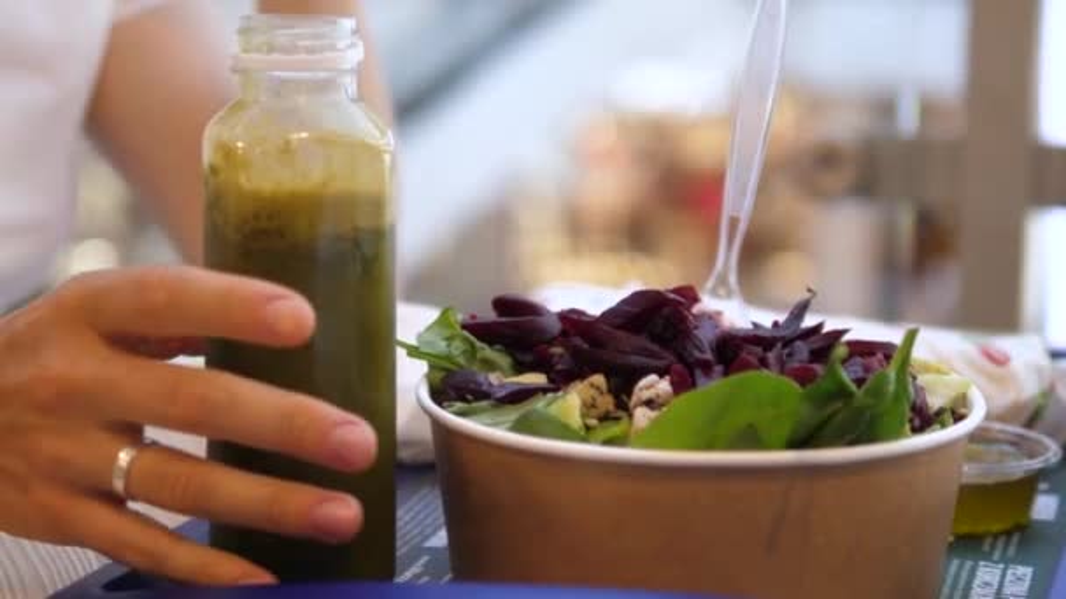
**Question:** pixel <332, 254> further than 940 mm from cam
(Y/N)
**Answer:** N

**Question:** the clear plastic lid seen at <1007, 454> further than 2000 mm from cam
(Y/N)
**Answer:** N

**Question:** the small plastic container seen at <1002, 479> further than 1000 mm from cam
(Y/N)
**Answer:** N

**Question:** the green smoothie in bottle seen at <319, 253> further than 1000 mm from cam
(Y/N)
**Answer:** N

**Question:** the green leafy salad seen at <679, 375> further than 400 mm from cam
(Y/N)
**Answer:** Y

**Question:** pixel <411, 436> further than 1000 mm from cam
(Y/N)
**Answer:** N

